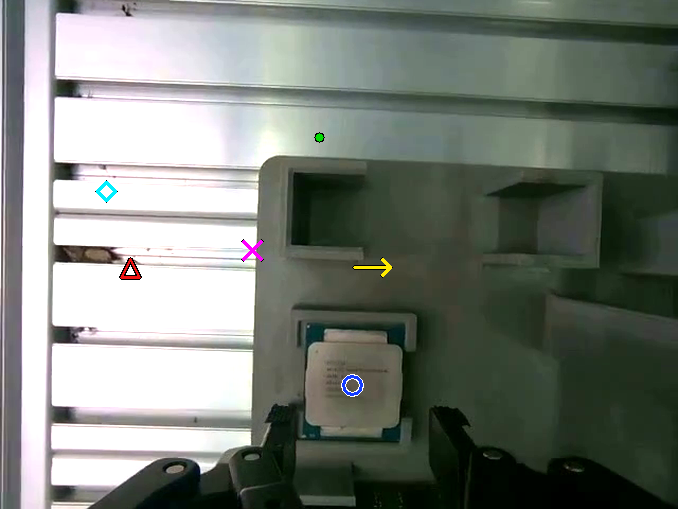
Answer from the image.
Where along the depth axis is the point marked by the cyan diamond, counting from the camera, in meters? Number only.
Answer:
0.202
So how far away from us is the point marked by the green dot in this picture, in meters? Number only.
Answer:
0.203
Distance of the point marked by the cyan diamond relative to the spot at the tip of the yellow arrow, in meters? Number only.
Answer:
0.142
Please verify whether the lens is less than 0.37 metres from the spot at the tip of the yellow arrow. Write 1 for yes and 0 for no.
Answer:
1
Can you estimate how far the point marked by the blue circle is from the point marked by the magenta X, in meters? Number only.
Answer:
0.079
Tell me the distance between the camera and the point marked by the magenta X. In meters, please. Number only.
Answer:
0.205
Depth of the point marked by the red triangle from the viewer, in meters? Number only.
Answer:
0.203
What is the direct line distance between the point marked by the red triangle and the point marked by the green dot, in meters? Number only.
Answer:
0.112
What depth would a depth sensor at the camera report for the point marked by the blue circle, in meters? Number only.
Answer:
0.187
